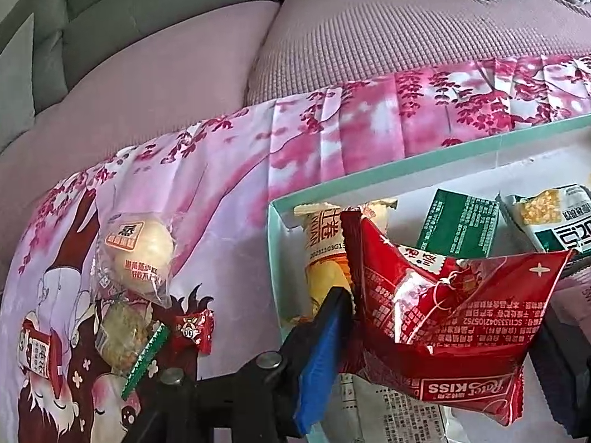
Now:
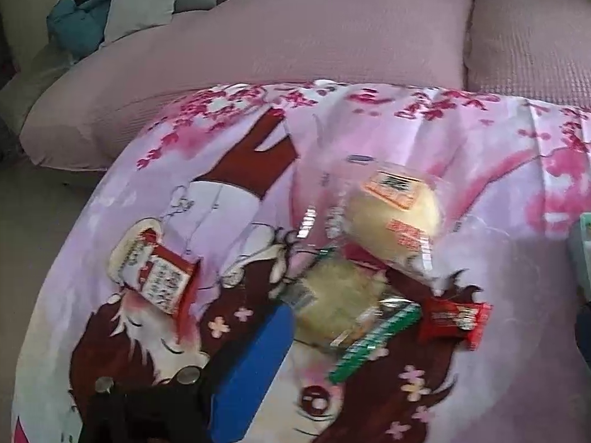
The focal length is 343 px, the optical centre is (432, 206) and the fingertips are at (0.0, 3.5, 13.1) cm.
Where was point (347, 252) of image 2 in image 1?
[128, 295]
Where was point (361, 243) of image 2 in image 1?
[123, 285]
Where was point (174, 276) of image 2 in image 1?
[42, 348]
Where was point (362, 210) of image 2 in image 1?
[114, 260]
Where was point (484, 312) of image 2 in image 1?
[208, 317]
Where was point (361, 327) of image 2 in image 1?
[132, 352]
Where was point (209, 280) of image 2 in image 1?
[65, 345]
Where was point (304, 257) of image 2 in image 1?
[106, 307]
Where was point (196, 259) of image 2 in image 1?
[51, 331]
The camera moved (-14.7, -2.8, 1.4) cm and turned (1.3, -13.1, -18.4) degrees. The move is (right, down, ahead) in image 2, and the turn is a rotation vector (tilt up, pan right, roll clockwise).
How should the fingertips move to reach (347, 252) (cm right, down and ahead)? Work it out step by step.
In image 1: (128, 295)
Lens distortion: too large to triangulate
Depth by eye ≈ 21.3 cm
Right of the camera = (x - centre x) * depth / focal length = (347 - 432) * 21.3 / 343 = -5.3 cm
Down from the camera = (y - centre y) * depth / focal length = (252 - 206) * 21.3 / 343 = 2.9 cm
Offset = (right, down, depth) - fingertips = (-5.3, 2.9, 21.3) - (0.0, 3.5, 13.1) = (-5.3, -0.6, 8.2) cm
Between the fingers? no
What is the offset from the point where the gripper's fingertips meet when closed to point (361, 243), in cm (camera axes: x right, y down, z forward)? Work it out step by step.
In image 1: (123, 285)
Lens distortion: too large to triangulate
Depth by eye ≈ 20.1 cm
Right of the camera = (x - centre x) * depth / focal length = (361 - 432) * 20.1 / 343 = -4.2 cm
Down from the camera = (y - centre y) * depth / focal length = (243 - 206) * 20.1 / 343 = 2.2 cm
Offset = (right, down, depth) - fingertips = (-4.2, 2.2, 20.1) - (0.0, 3.5, 13.1) = (-4.2, -1.3, 7.0) cm
Between the fingers? no
